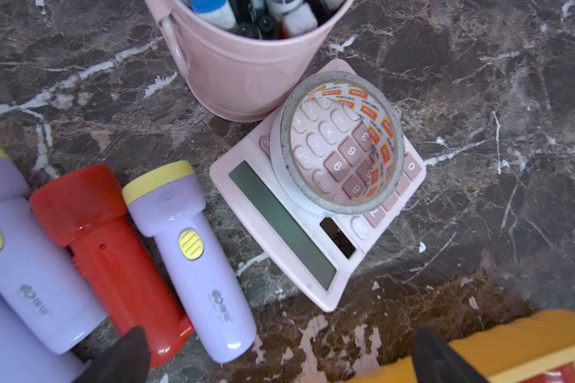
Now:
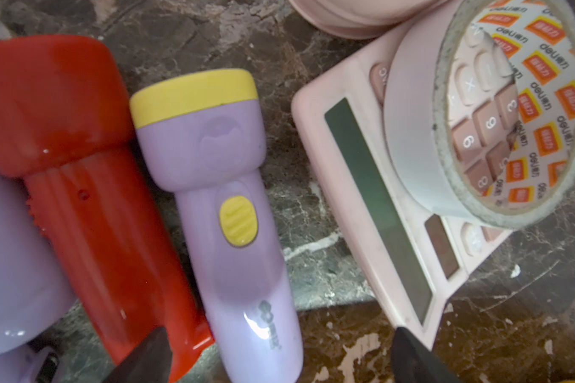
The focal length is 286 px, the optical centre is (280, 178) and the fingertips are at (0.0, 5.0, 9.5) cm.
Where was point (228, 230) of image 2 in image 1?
[185, 251]
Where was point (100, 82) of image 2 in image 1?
[105, 186]
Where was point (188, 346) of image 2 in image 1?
[175, 333]
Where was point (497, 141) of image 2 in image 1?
[362, 160]
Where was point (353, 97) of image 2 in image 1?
[249, 159]
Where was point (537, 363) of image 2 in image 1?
[467, 318]
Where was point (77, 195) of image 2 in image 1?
[99, 248]
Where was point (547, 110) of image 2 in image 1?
[381, 135]
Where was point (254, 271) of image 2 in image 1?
[205, 273]
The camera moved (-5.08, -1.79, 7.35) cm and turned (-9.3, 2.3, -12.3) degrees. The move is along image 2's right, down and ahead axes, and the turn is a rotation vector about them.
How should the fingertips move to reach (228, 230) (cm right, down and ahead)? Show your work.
Match in image 1: (185, 251)
Lens distortion: small
Corrected for the turn = (185, 251) rotated by (9.3, -2.3, 12.3) degrees = (166, 181)
Parallax in x = 166 - 228 = -62 px
Pixels from centre = 166 - 280 = -114 px
Depth = (focal length * move right - pixels from centre * move ahead) / parallax = (286 * (-5.08) - (-114) * 7.35) / (-62) = (-1452.88 - (-837.9)) / (-62) = -614.98 / (-62) = 9.9 cm
Right of the camera = (x - centre x) * depth / focal length = (228 - 280) * 9.9 / 286 = -1.8 cm
Down from the camera = (y - centre y) * depth / focal length = (230 - 178) * 9.9 / 286 = 1.8 cm
From the fingertips = (right, down, depth) - fingertips = (-1.8, 1.8, 9.9) - (0.0, 5.0, 9.5) = (-1.8, -3.2, 0.4) cm
Is that point where the fingertips would close? no
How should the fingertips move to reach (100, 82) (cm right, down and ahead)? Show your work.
Match in image 1: (105, 186)
Lens distortion: small, but non-square pixels can throw off triangulation
Depth ~ 9.1 cm
Right of the camera = (x - centre x) * depth / focal length = (100 - 280) * 9.1 / 286 = -5.7 cm
Down from the camera = (y - centre y) * depth / focal length = (82 - 178) * 9.1 / 286 = -3.1 cm
From the fingertips = (right, down, depth) - fingertips = (-5.7, -3.1, 9.1) - (0.0, 5.0, 9.5) = (-5.7, -8.1, -0.4) cm
Is that point where the fingertips would close? no
